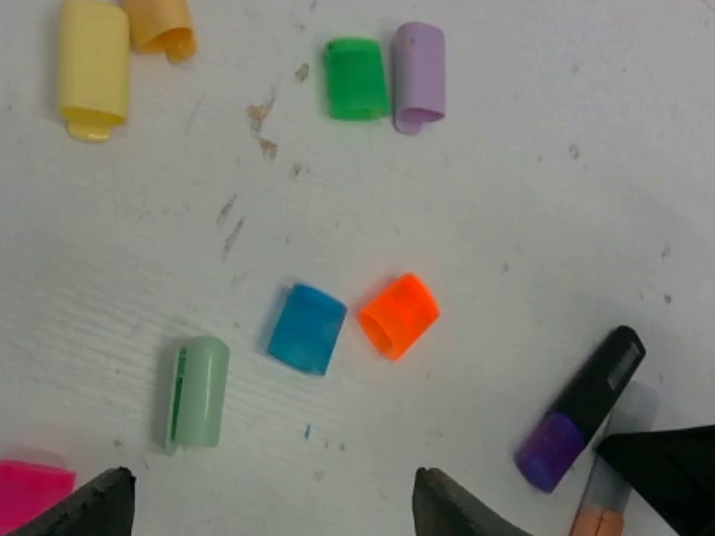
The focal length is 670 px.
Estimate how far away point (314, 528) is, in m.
0.280
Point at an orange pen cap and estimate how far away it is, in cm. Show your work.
Location: (401, 313)
Opposite edges: (372, 343), (426, 288)
Size in pixels = √((426 - 372)² + (343 - 288)²) = 77 px
Physical size ≈ 3.4 cm
Depth = focal length × physical size / size in pixels = 670 × 3.4 / 77 = 29.6 cm
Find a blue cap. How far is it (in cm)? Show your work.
Location: (311, 321)
Opposite edges: (293, 365), (324, 293)
Size in pixels = √((324 - 293)² + (365 - 293)²) = 78 px
Physical size ≈ 3.2 cm
Depth = focal length × physical size / size in pixels = 670 × 3.2 / 78 = 27.5 cm
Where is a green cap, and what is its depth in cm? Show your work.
Location: (352, 60)
Opposite edges: (349, 39), (361, 120)
Size in pixels = √((361 - 349)² + (120 - 39)²) = 82 px
Physical size ≈ 3.3 cm
Depth = focal length × physical size / size in pixels = 670 × 3.3 / 82 = 27.0 cm
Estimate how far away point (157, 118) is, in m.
0.251
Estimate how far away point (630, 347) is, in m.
0.356
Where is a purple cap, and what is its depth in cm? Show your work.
Location: (417, 43)
Opposite edges: (395, 78), (444, 78)
Size in pixels = 444 - 395 = 49 px
Physical size ≈ 2.2 cm
Depth = focal length × physical size / size in pixels = 670 × 2.2 / 49 = 30.1 cm
